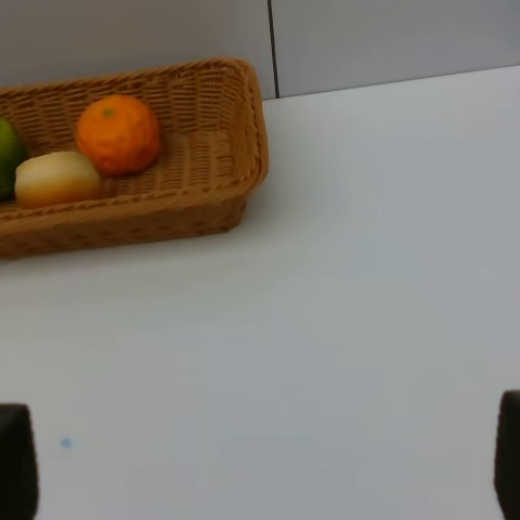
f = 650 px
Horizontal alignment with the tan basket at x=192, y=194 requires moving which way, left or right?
left
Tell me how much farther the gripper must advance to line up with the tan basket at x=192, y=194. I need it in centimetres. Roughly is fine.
37 centimetres
